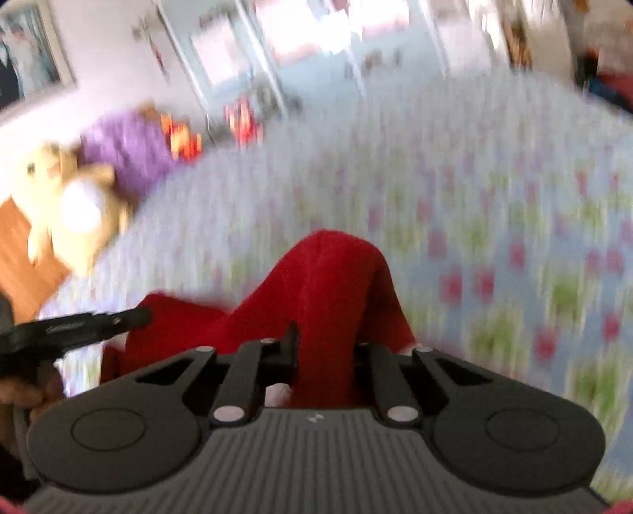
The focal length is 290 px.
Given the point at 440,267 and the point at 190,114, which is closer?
the point at 440,267

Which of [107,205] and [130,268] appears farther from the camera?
[107,205]

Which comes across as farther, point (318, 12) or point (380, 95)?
point (318, 12)

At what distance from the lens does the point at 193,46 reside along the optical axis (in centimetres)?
191.8

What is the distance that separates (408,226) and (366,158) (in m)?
0.325

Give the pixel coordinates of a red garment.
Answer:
(316, 284)

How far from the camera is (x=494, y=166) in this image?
460mm

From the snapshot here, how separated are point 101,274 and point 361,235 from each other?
35.89 inches

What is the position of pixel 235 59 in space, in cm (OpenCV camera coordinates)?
(-70.1, -166.3, 200.4)

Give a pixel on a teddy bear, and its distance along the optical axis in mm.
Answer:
(75, 205), 861 mm

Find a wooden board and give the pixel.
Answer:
(20, 253)

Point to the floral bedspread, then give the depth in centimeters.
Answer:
(493, 237), 33.4 centimeters

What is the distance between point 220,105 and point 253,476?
110.05 inches

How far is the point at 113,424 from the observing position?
1.77 inches

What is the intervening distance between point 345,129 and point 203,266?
0.672 meters

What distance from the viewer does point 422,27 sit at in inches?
62.97

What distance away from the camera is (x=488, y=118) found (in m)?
0.639

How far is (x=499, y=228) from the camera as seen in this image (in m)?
0.341

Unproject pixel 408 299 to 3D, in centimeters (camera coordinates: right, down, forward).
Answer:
(10.0, 4.6, 31.8)

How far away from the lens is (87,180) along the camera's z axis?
3.088ft

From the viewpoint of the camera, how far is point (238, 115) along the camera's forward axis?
4.217 ft
